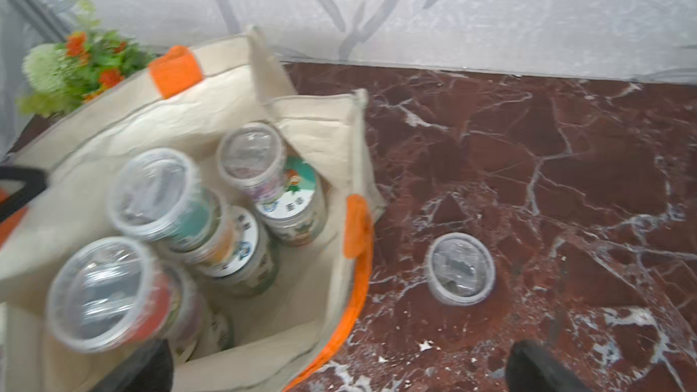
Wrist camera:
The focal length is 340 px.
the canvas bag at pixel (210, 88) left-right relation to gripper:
left
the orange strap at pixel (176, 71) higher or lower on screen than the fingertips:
higher
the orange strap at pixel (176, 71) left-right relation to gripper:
left
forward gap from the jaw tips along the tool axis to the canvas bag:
0.235 m
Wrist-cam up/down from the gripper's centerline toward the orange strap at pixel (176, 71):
up
